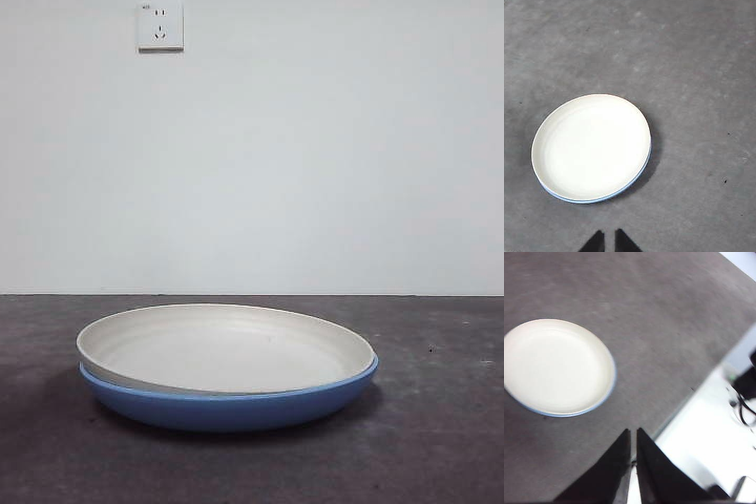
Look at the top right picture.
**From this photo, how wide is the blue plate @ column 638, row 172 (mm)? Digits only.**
202

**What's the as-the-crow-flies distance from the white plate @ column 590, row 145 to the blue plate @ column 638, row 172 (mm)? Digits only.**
113

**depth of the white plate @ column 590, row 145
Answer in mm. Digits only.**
549

